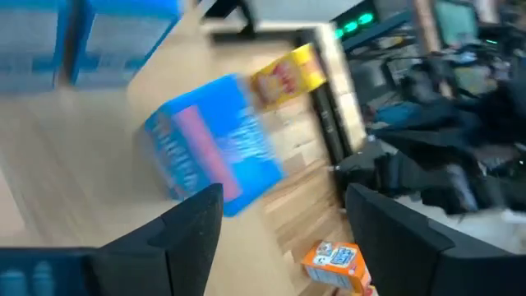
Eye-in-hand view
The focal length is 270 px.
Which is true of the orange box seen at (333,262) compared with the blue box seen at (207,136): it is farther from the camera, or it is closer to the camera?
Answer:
farther
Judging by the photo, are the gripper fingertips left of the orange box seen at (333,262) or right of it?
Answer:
left
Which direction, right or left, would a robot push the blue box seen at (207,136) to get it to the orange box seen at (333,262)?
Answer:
right
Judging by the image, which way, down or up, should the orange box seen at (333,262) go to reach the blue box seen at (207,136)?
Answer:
up
